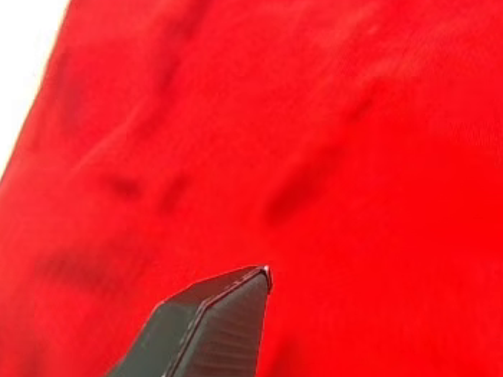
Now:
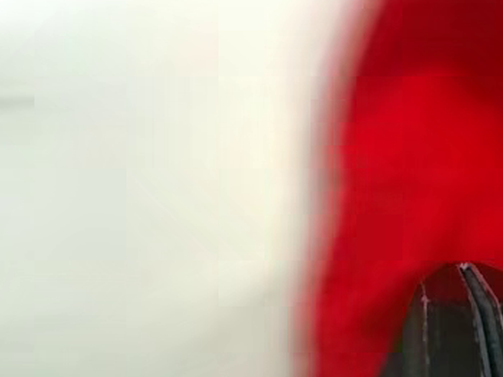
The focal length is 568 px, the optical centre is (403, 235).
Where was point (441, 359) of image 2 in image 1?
moved
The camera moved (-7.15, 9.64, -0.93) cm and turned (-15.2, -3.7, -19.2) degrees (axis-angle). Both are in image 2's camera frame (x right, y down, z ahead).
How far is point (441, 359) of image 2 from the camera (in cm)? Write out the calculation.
In image 1: it moved, so can't triangulate
Depth ≈ 6.6 cm
